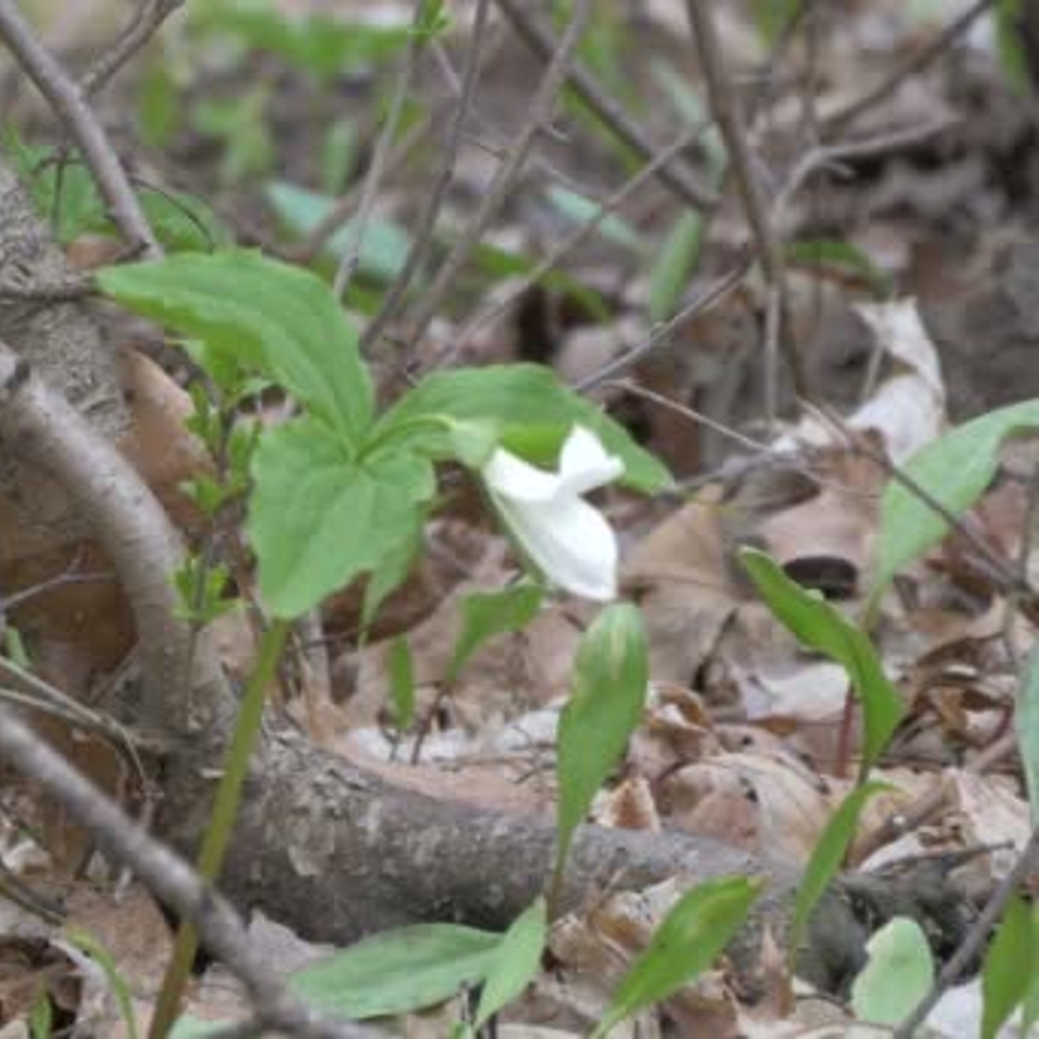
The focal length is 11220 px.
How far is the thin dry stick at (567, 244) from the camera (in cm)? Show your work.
Opposite edges: (435, 363), (702, 123)
True size ~ 13.2 cm
Size in the image = sqrt((702 - 435)**2 + (363 - 123)**2) = 359 px
Depth = focal length * true size / size in the image = 11220 * 13.2 / 359 = 412.5 cm
